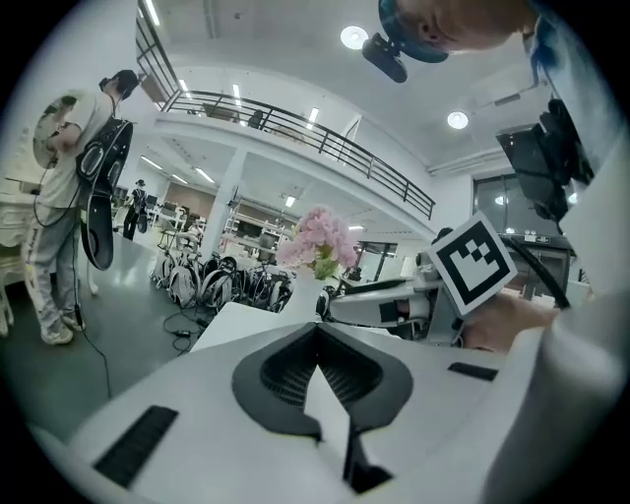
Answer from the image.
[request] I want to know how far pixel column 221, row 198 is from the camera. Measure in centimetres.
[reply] 222.6 cm
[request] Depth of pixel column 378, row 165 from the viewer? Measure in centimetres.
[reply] 323.8 cm
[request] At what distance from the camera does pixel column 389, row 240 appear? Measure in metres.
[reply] 5.134 m
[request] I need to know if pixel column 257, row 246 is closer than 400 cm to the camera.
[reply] yes
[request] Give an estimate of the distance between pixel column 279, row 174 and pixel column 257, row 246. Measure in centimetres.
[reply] 172.1 cm
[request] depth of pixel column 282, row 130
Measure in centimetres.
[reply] 259.9 cm
